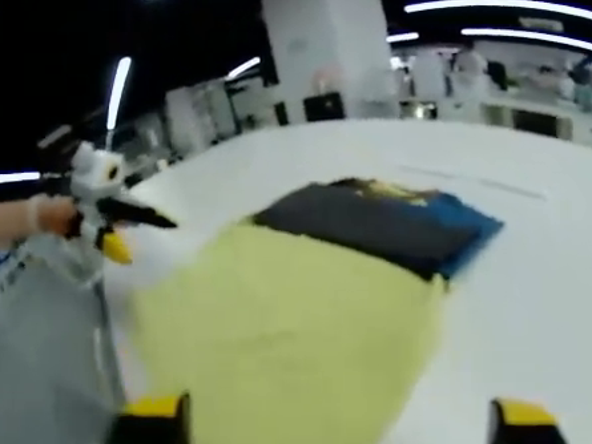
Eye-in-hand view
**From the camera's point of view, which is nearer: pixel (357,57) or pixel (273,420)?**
Pixel (273,420)

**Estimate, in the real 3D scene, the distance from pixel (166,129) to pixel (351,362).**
6.30 metres

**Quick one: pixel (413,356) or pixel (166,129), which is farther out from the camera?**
Pixel (166,129)

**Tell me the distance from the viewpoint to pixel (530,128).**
2.13 metres

